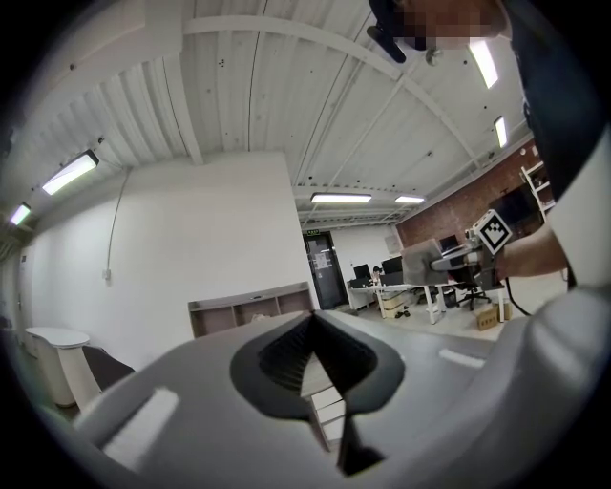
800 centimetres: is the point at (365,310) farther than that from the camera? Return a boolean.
false
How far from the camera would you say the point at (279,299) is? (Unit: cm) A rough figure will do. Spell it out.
one hundred seven centimetres
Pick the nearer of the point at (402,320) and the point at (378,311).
the point at (402,320)
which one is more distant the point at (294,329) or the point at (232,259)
the point at (232,259)
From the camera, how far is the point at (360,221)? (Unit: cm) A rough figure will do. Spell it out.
four hundred thirty-seven centimetres
